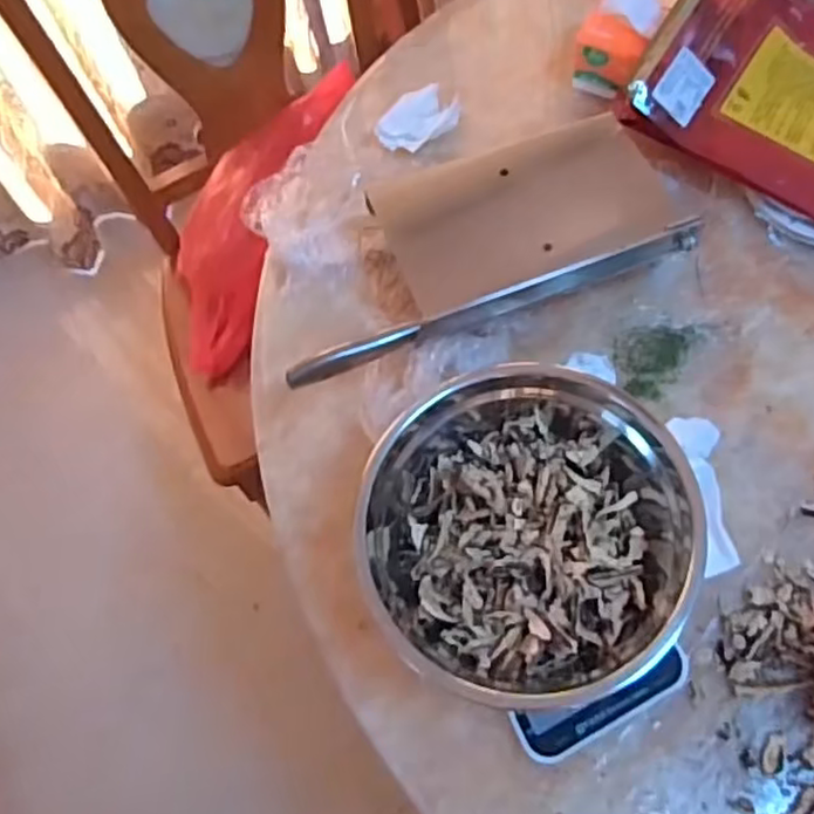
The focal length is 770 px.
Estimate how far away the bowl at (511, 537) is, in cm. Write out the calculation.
Edge pixels: (356, 537), (707, 537)
True span ≈ 25.5 cm
Span in the image = 707 - 356 = 351 px
Distance = focal length × true span / span in the image = 770 × 25.5 / 351 = 55.9 cm
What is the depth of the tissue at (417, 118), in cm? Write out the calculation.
Edge pixels: (380, 144), (455, 99)
True span ≈ 9.6 cm
Span in the image = √((455 - 380)² + (144 - 99)²) = 87 px
Distance = focal length × true span / span in the image = 770 × 9.6 / 87 = 85.0 cm
